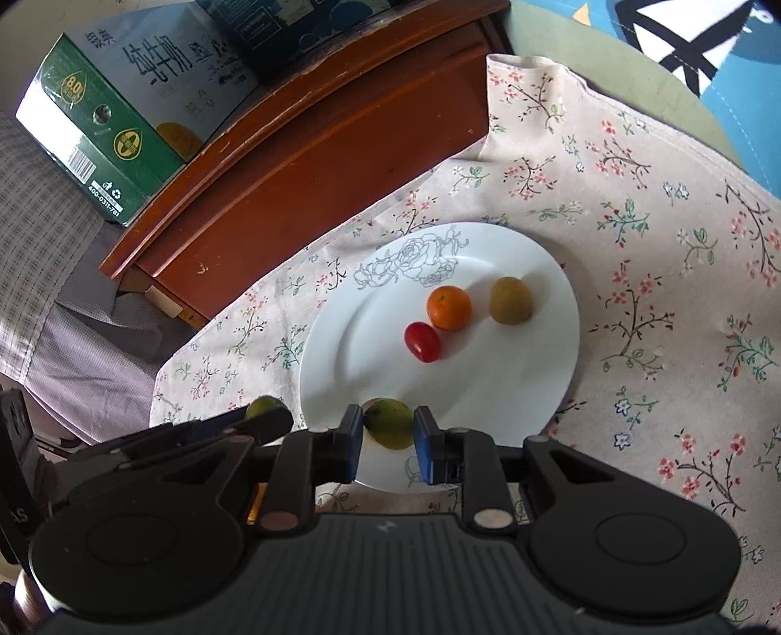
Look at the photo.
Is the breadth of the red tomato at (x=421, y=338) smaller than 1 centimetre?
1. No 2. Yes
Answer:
1
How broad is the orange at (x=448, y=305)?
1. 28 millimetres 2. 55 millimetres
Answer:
1
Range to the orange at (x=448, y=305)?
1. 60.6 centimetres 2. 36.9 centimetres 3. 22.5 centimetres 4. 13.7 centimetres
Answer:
3
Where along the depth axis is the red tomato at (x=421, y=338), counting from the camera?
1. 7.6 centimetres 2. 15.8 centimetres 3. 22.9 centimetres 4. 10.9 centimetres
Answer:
3
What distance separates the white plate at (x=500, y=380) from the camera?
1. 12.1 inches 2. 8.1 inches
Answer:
2
